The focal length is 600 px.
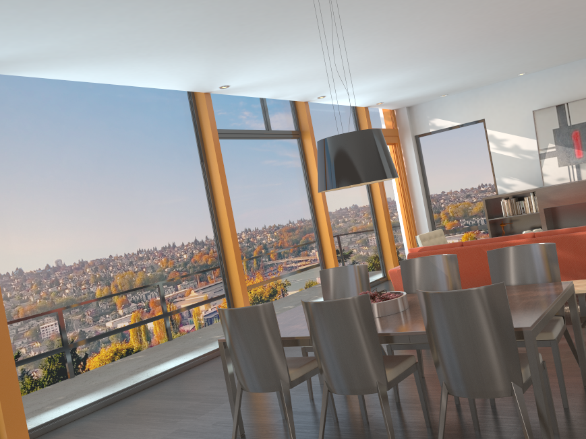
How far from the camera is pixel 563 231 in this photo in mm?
5939

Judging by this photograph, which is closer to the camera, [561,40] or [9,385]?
[9,385]

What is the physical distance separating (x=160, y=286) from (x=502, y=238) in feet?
12.2

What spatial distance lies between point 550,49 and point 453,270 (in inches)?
218

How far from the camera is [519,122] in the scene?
1061 centimetres

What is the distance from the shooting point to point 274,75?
7.07 meters

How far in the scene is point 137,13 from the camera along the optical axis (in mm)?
4393

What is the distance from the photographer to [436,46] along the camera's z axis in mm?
7143

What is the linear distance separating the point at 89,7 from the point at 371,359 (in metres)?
3.02

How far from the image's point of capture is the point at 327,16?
5.27 m

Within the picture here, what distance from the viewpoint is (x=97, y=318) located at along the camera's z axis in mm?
5854

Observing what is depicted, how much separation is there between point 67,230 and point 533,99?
8213 millimetres

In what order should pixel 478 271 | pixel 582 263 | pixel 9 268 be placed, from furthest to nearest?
pixel 478 271 → pixel 582 263 → pixel 9 268

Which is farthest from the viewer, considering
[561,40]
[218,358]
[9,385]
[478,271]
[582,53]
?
[582,53]

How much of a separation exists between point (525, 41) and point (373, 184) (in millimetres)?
3798

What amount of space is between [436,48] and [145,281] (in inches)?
173

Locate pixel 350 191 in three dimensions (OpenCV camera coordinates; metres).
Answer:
(1.00, -0.48, 10.27)

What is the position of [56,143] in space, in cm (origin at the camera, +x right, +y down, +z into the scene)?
(-227, -74, 578)

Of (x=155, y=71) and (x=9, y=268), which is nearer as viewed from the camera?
(x=9, y=268)

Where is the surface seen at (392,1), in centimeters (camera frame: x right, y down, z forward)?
(86, -189, 517)

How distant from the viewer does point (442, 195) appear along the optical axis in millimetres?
11638

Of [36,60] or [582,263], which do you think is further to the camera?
[582,263]

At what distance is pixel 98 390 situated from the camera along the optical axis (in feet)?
18.9
